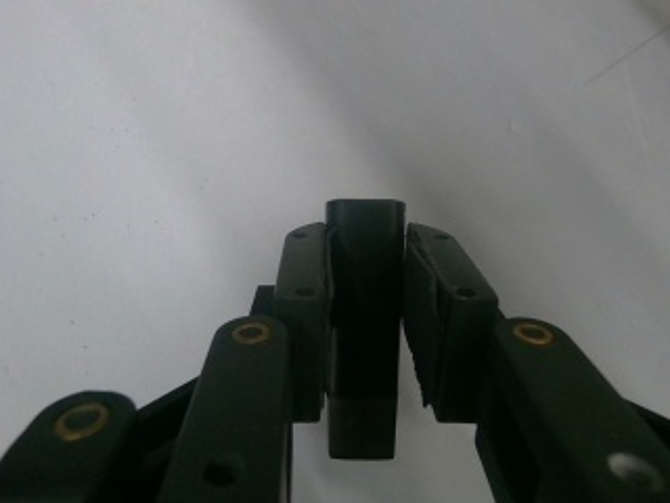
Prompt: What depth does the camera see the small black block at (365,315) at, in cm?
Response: 9.7 cm

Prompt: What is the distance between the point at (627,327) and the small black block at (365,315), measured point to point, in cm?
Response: 8.4 cm

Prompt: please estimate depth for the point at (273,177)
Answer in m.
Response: 0.138 m

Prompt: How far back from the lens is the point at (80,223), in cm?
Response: 13.4 cm

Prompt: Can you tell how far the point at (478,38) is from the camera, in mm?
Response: 147 mm

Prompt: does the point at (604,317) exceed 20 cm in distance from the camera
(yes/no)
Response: no

